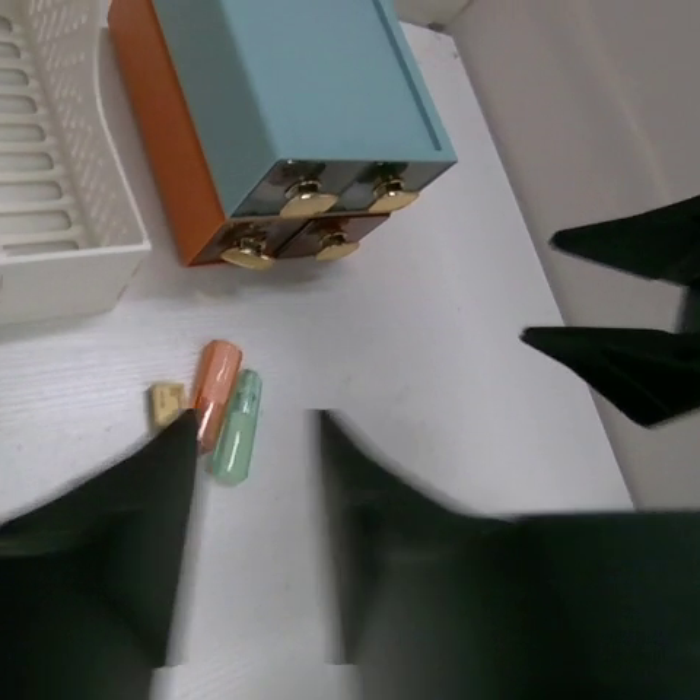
### Fingertips: closer than 10 cm to the teal box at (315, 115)?
no

### Along the approach direction, how far must the gripper still advance to reach the green marker in cm? Roughly is fine.
13

### How far in front of the end effector tip, along its axis, is the gold knob at (305, 197) in cm? Roughly is fine.
22

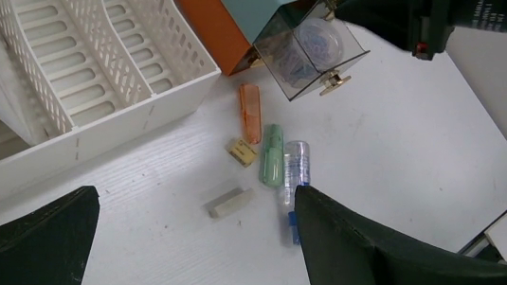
### Fingertips: closer than 70 cm to the orange marker at (248, 91)?
yes

### Along the approach direction, how far must the gripper still advance to reach the green marker at (272, 167) in cm? Roughly is fine.
20

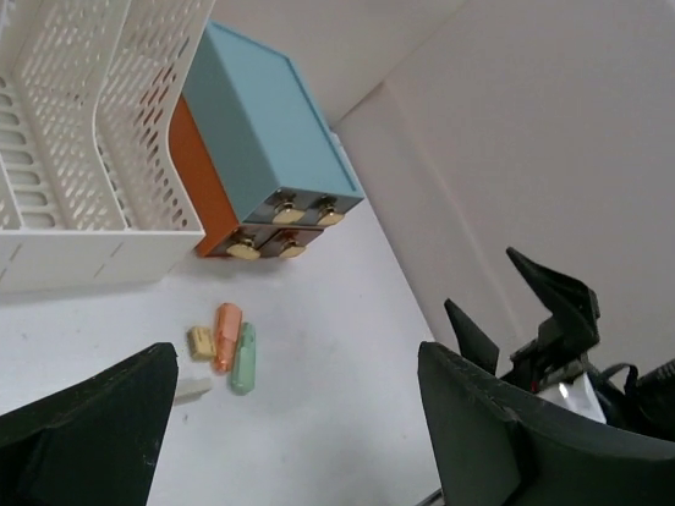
### Fingertips: closer than 70 cm to the small block at (199, 336)?
yes

### Along the approach direction, how far must the gripper still advance to reach the gold knob at (286, 214) in cm? Roughly is fine.
31

